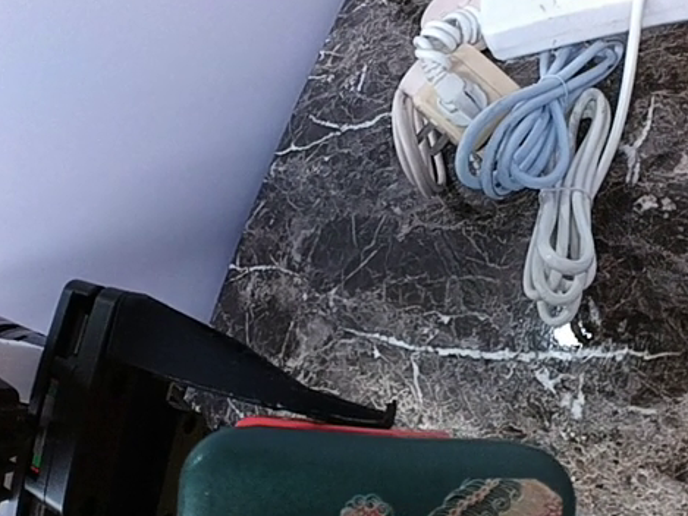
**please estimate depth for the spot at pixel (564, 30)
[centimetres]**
28.0 centimetres

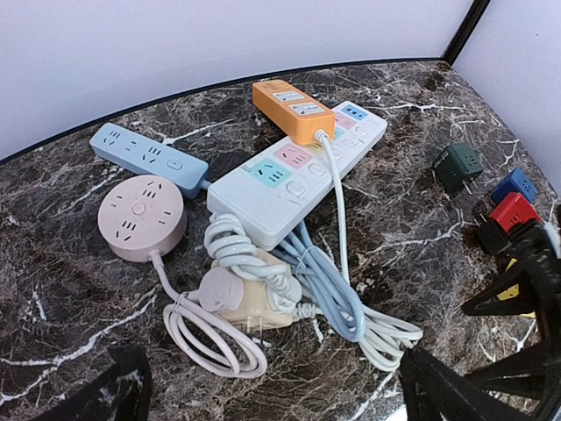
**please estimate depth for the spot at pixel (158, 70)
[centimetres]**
40.9 centimetres

